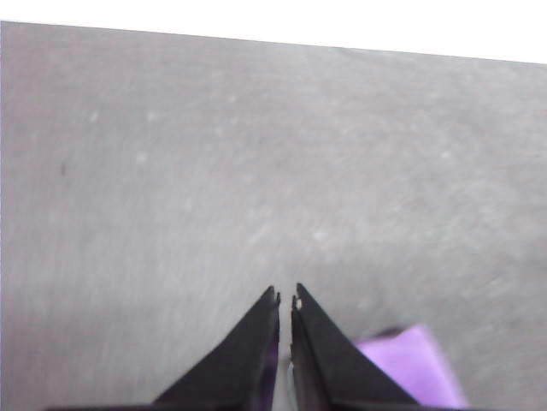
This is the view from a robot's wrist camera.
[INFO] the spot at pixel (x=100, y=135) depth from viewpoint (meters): 0.449
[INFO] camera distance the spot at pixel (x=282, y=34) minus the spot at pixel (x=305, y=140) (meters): 0.146
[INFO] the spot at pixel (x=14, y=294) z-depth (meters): 0.319
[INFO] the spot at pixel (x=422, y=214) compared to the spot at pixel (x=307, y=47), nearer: spot at pixel (x=422, y=214)
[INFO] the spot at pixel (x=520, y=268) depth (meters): 0.480
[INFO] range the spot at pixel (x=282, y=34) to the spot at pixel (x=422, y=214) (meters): 0.403
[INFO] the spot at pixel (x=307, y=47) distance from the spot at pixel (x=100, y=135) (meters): 0.415
